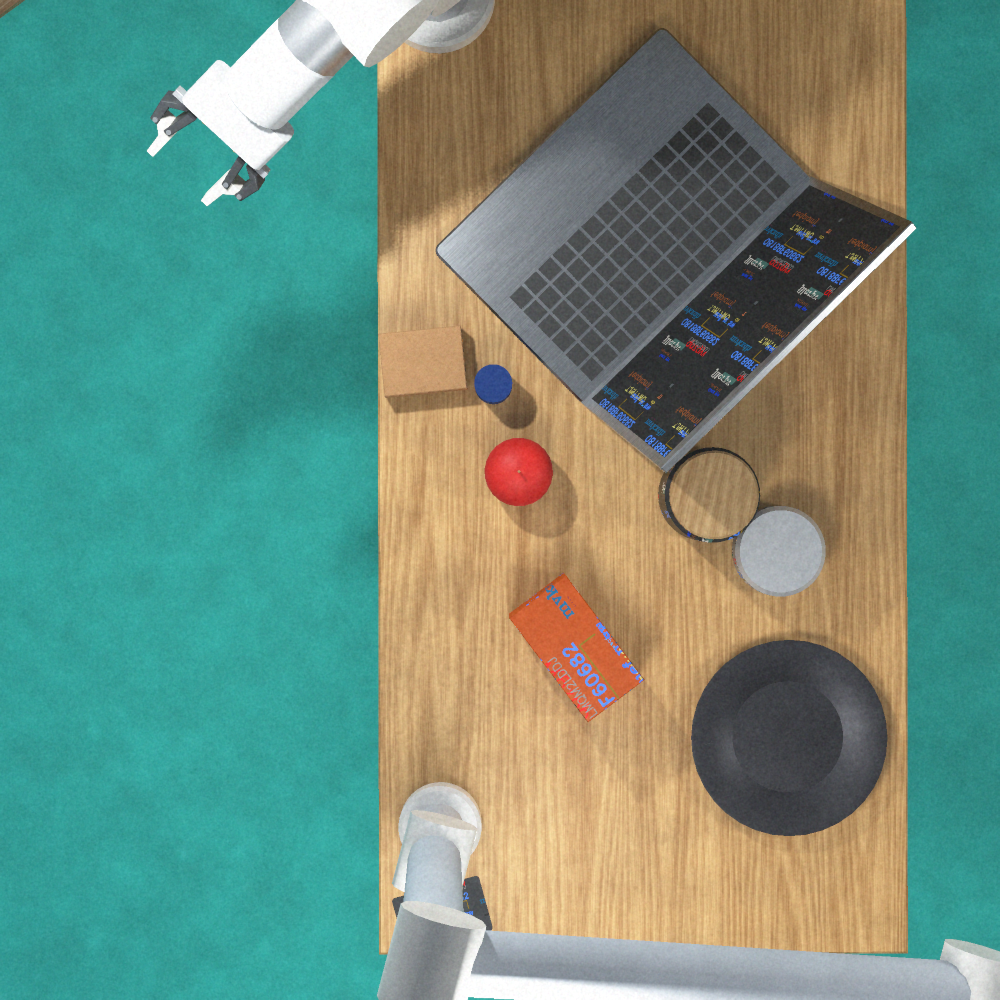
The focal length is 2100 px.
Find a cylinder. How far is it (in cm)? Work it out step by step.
Position in the image: (493, 384)
Edge pixels: (493, 364), (493, 403)
Apparent size = 403 - 364 = 39 px
True size ~ 3.6 cm
Distance from the camera = focal length * true size / apparent size = 2100 * 3.6 / 39 = 193.8 cm
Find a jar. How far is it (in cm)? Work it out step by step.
Position in the image: (709, 495)
Edge pixels: (673, 527), (748, 464)
Apparent size = sqrt((748 - 673)**2 + (527 - 464)**2) = 98 px
True size ~ 8.9 cm
Distance from the camera = focal length * true size / apparent size = 2100 * 8.9 / 98 = 190.7 cm
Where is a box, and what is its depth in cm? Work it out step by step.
Position in the image: (422, 361)
Edge pixels: (381, 366), (463, 357)
Apparent size = sqrt((463 - 381)**2 + (366 - 357)**2) = 82 px
True size ~ 7.8 cm
Distance from the camera = focal length * true size / apparent size = 2100 * 7.8 / 82 = 199.8 cm
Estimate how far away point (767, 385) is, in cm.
199.6
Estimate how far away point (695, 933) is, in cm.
199.7
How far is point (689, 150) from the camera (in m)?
1.983
